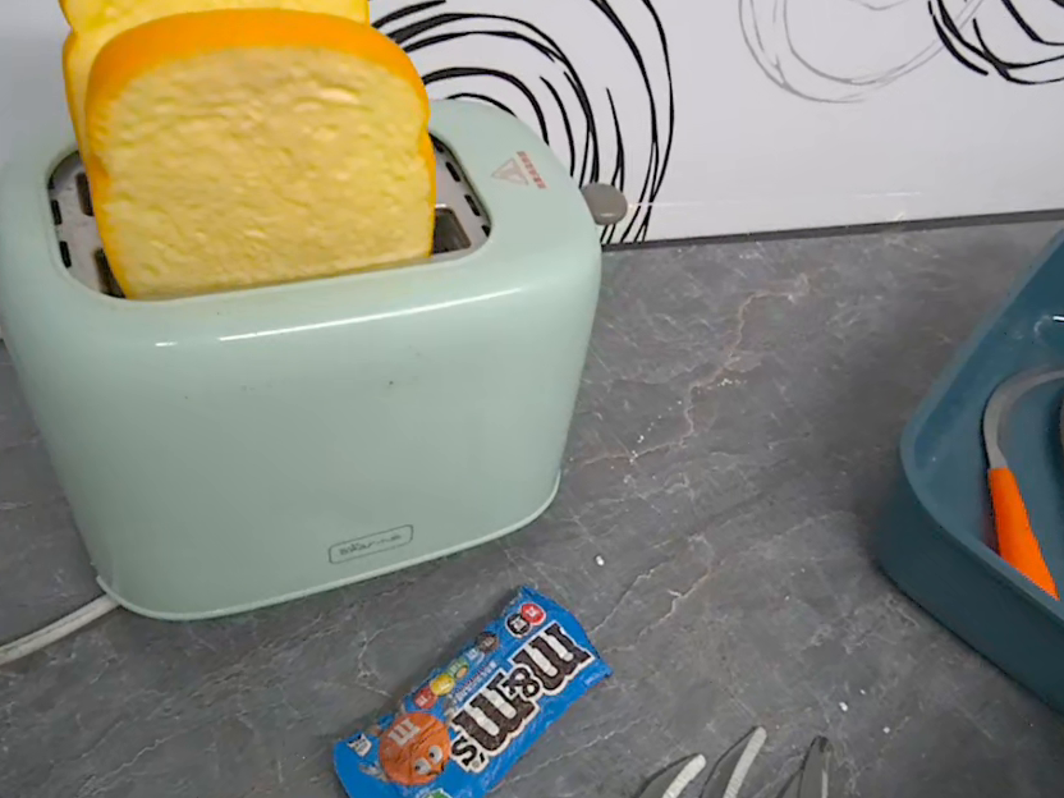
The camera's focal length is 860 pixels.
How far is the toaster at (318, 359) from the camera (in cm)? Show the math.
True size ≈ 20.6 cm
Edges: (19, 382), (587, 339)
Apparent size = √((587 - 19)² + (382 - 339)²) = 570 px
Distance from the camera = focal length · true size / apparent size = 860 · 20.6 / 570 = 31.1 cm
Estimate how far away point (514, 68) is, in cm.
53.8
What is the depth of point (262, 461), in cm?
32.2
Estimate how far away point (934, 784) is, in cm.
42.0
